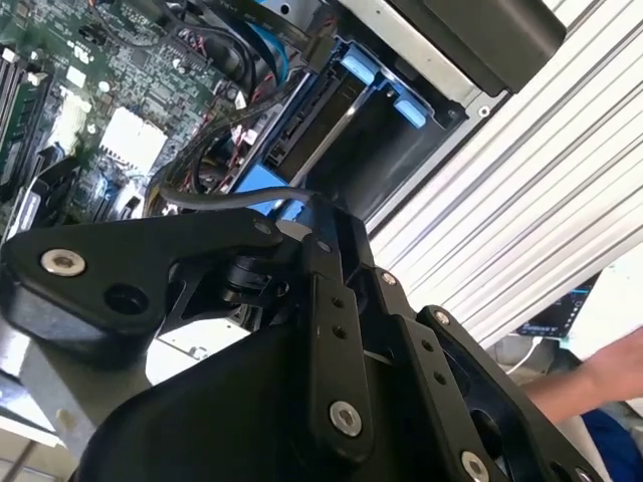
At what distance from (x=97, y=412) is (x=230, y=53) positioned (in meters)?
0.308

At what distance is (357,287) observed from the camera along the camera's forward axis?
0.130 meters

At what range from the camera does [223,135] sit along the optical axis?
299 millimetres

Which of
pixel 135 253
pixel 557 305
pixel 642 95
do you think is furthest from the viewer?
pixel 557 305

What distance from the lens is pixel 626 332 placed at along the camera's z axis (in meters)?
0.585

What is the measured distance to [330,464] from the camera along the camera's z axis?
0.060 metres

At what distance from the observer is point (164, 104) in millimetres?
328

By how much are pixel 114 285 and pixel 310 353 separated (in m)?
0.038

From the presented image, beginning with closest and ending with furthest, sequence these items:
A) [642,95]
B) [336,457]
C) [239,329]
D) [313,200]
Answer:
1. [336,457]
2. [313,200]
3. [239,329]
4. [642,95]

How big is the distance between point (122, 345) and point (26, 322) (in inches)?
0.62

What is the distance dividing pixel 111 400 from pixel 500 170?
1.183ft

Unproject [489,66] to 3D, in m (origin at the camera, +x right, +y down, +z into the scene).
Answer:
(0.070, -0.071, 0.162)

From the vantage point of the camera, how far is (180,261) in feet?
0.282

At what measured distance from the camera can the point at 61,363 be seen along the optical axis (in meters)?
0.065

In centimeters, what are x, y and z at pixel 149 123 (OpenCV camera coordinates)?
(-14.5, -9.9, 33.5)

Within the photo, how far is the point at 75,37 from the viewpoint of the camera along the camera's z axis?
30.6cm

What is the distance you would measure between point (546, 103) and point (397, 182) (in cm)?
19.8

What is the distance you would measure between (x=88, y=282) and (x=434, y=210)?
0.349 m

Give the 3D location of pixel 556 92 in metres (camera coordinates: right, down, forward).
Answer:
(0.189, -0.117, 0.315)

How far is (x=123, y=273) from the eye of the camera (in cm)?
7.4

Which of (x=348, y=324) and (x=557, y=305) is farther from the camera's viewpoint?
(x=557, y=305)

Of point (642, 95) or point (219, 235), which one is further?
point (642, 95)

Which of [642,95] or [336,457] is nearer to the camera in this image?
[336,457]
